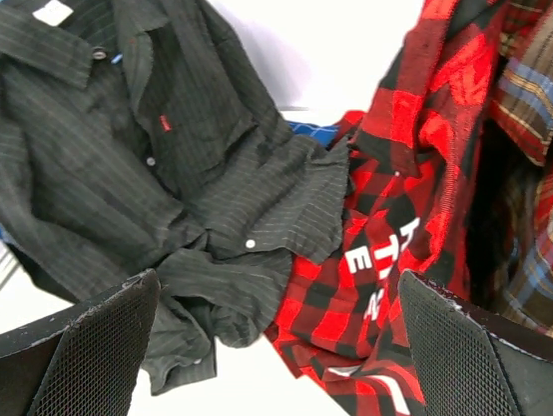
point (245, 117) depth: 655mm
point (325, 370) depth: 424mm
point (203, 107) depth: 597mm
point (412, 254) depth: 243mm
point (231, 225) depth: 561mm
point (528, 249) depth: 247mm
